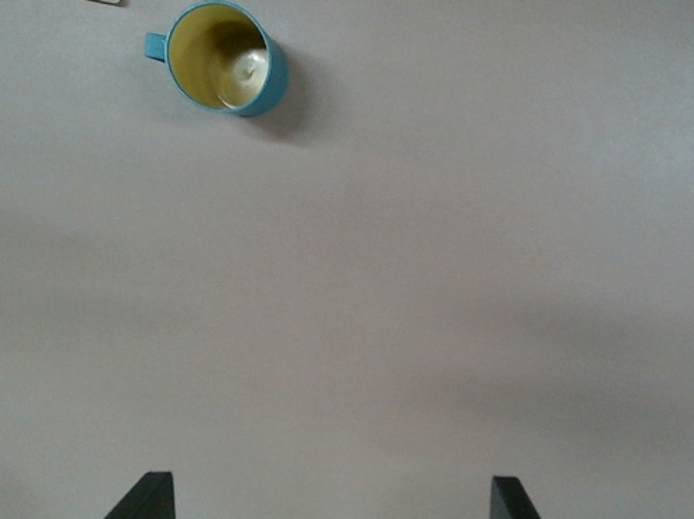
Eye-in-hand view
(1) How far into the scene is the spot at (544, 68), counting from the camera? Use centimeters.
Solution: about 50.2 cm
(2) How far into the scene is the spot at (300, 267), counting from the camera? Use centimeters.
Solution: about 55.8 cm
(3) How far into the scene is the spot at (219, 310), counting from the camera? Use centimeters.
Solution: about 57.4 cm
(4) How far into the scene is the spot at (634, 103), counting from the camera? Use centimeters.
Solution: about 50.1 cm
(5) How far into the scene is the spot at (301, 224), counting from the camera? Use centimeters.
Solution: about 54.9 cm
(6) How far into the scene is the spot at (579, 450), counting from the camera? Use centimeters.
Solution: about 57.4 cm
